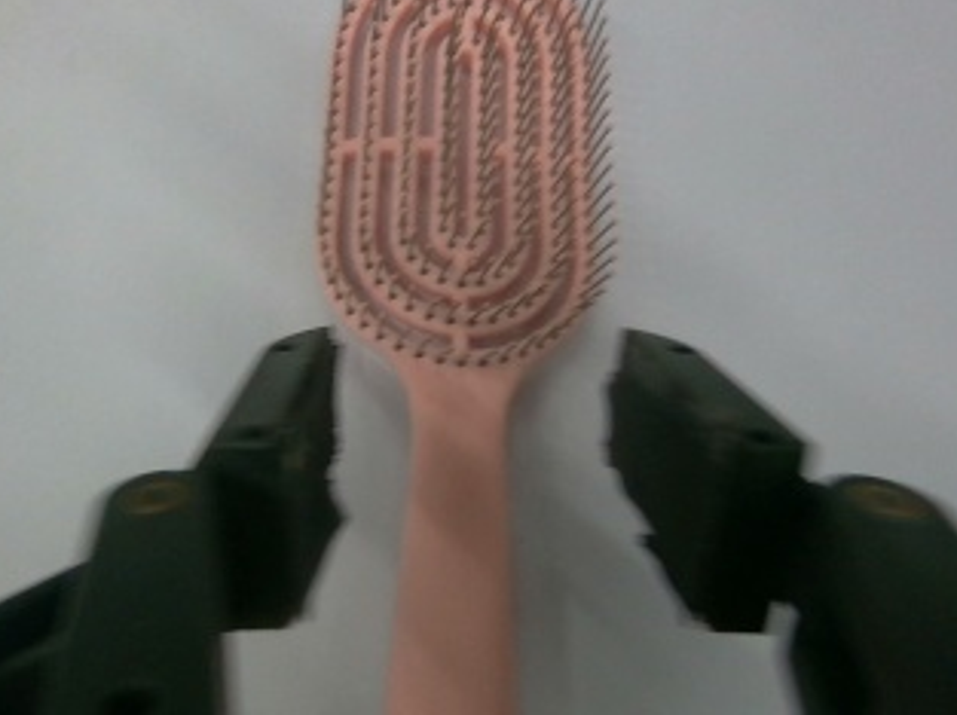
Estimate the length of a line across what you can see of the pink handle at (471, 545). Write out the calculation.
True size ≈ 2.2 cm
Endpoints: (405, 545), (509, 545)
Size in the image = 509 - 405 = 104 px
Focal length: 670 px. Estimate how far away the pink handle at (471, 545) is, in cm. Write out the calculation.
Depth = focal length * true size / size in the image = 670 * 2.2 / 104 = 14.2 cm
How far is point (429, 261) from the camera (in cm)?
16.1
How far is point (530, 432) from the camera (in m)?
0.167
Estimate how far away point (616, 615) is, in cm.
16.0
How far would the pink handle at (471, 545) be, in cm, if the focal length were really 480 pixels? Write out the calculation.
Depth = focal length * true size / size in the image = 480 * 2.2 / 104 = 10.2 cm
